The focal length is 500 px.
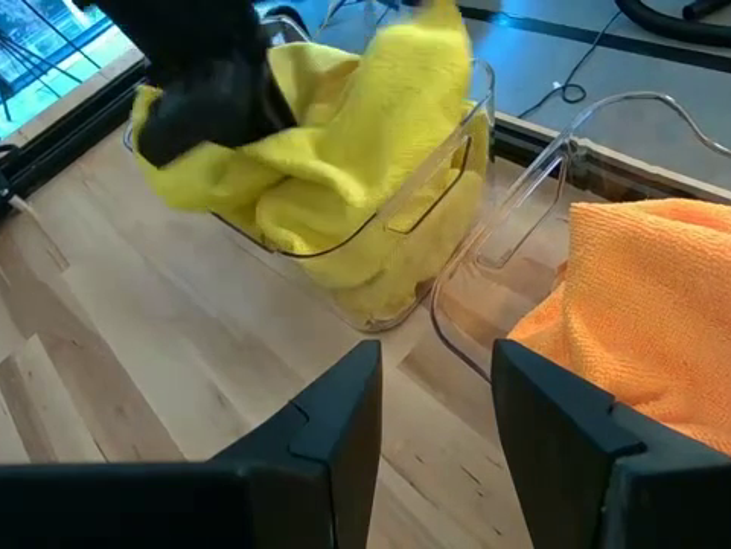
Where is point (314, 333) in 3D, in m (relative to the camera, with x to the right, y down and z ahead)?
(-0.036, 0.042, 0.357)

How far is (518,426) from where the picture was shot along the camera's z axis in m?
0.09

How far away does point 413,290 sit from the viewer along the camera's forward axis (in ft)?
1.10

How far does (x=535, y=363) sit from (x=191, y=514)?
0.07m

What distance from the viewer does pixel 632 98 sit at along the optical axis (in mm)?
1563

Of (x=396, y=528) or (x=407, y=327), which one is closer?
(x=396, y=528)

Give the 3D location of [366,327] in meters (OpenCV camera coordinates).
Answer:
(0.001, 0.036, 0.344)

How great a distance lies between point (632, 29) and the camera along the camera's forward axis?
1.76 metres

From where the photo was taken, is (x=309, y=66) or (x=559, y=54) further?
(x=559, y=54)

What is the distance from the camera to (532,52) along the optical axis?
1.89m

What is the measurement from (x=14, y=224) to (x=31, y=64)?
312.2 centimetres

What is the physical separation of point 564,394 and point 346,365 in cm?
3.7

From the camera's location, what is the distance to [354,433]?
68mm

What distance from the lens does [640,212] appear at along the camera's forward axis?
20.0 cm

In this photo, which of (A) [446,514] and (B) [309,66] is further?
(B) [309,66]

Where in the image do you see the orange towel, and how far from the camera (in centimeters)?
(724, 322), 17.2 centimeters

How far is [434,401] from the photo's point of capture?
0.978 feet

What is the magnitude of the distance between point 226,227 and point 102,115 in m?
0.31
